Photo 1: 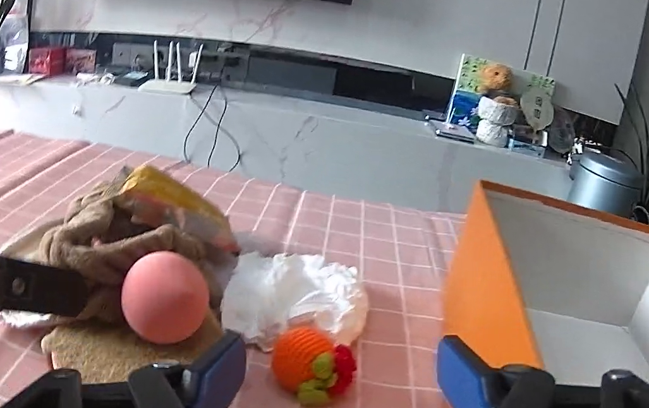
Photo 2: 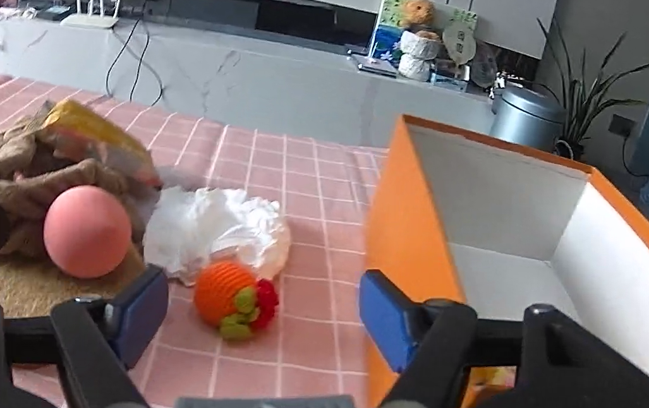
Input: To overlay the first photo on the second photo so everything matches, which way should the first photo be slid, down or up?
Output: Up
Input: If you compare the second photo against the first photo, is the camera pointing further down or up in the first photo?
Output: Up
